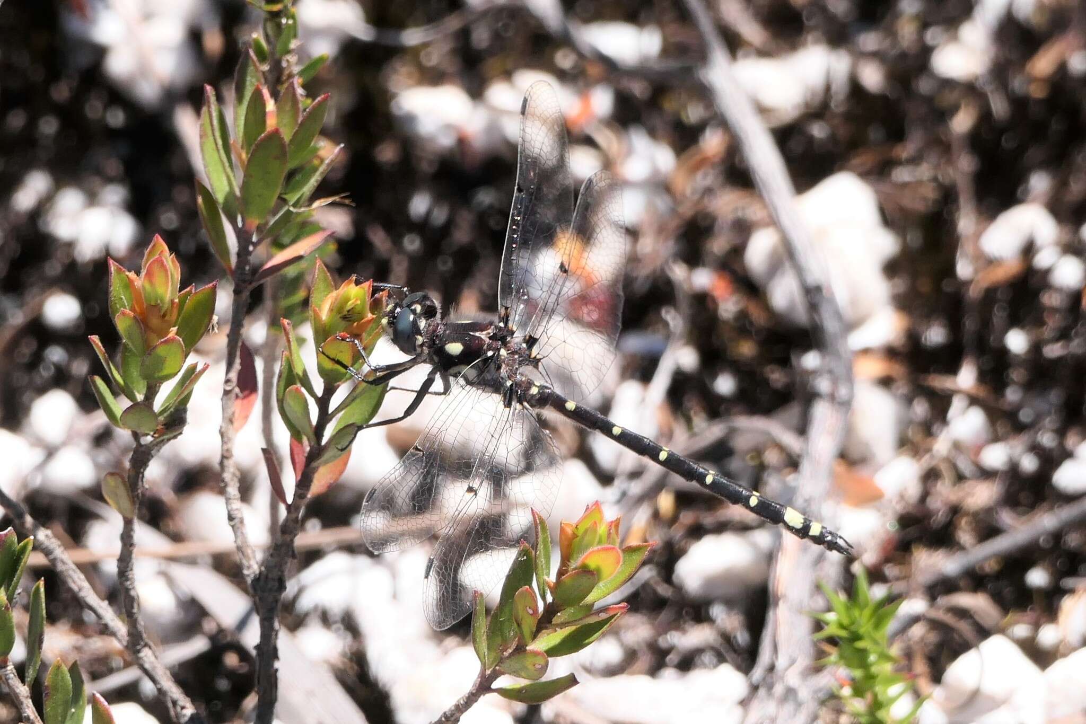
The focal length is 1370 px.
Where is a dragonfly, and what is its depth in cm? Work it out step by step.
Pixel: (517, 381)
Opposite edges: (456, 620), (552, 90)
Span in the image = √((552 − 456)² + (620 − 90)²) = 539 px
True span ≈ 8.8 cm
Distance = focal length × true span / span in the image = 1370 × 8.8 / 539 = 22.4 cm
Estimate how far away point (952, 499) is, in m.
0.242
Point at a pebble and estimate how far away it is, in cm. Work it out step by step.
Pixel: (726, 564)
Opposite edges: (675, 584), (772, 547)
Span in the image = √((772 − 675)² + (584 − 547)²) = 104 px
True span ≈ 1.8 cm
Distance = focal length × true span / span in the image = 1370 × 1.8 / 104 = 23.7 cm
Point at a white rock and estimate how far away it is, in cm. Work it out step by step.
Pixel: (794, 80)
Opposite edges: (743, 89), (850, 70)
Span in the image = √((850 − 743)² + (89 − 70)²) = 109 px
True span ≈ 2.3 cm
Distance = focal length × true span / span in the image = 1370 × 2.3 / 109 = 28.9 cm
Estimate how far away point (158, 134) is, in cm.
25.5
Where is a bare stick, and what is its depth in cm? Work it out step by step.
Pixel: (228, 409)
Opposite edges: (241, 237), (247, 582)
Span in the image = √((247 − 241)² + (582 − 237)²) = 345 px
True span ≈ 4.5 cm
Distance = focal length × true span / span in the image = 1370 × 4.5 / 345 = 17.9 cm
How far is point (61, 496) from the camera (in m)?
0.223
